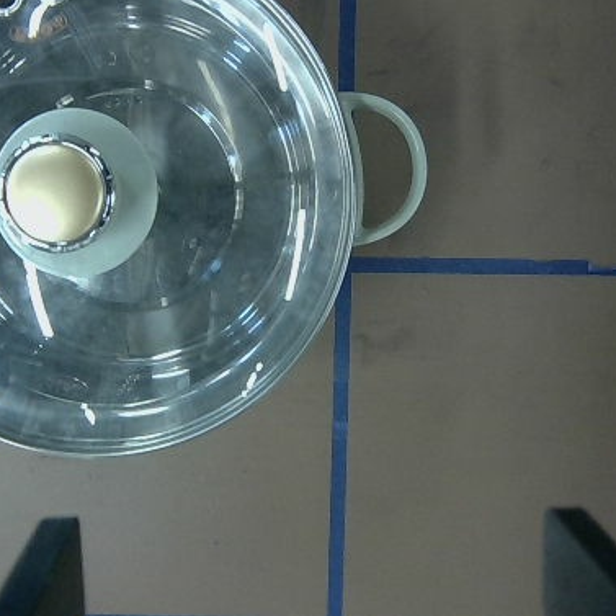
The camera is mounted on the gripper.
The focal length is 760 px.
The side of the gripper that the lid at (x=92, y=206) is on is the left.
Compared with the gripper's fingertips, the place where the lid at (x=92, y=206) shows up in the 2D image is higher.
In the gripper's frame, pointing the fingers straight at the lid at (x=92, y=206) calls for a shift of 2.8 in left and 2.5 in up.
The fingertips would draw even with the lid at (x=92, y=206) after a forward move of 5.1 in.
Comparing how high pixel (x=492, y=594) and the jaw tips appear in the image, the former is lower.
